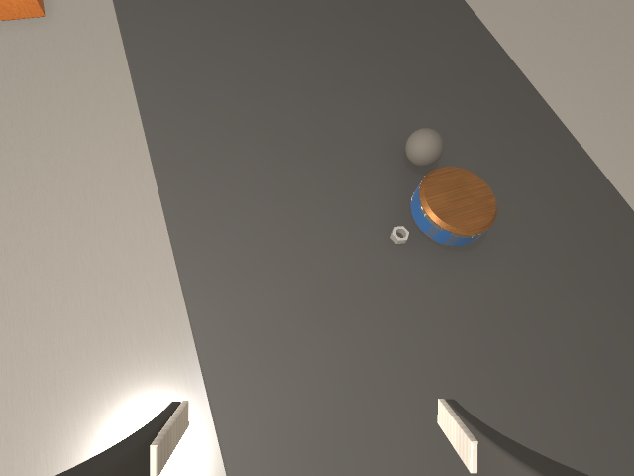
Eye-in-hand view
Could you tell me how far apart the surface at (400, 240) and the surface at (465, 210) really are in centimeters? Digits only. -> 7
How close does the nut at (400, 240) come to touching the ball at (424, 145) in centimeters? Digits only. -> 8
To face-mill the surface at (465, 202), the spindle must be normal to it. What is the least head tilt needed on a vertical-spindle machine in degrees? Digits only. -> 0
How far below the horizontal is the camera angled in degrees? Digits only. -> 62
